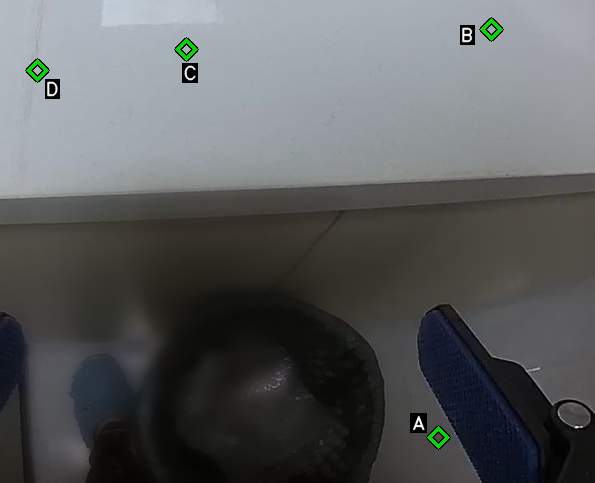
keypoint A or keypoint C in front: keypoint C
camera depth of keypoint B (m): 0.347
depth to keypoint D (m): 0.244
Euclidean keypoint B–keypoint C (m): 0.242
